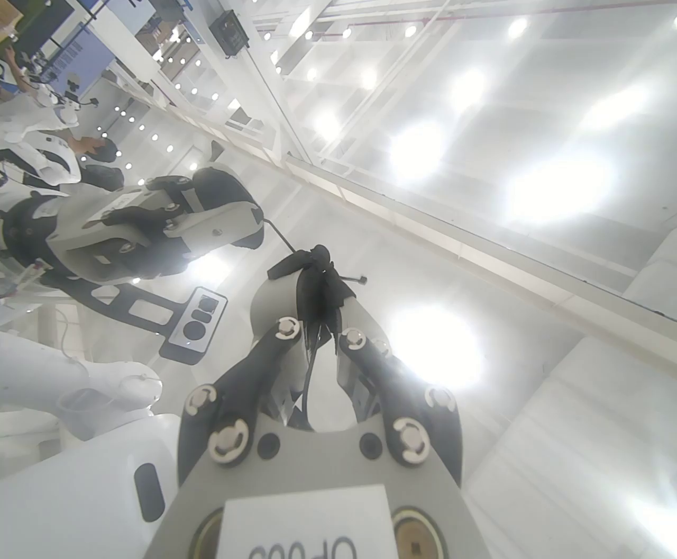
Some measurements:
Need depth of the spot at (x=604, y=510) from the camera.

1.42 metres.

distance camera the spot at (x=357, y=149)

3.30 metres.

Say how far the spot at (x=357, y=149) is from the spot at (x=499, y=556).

4.08 metres.

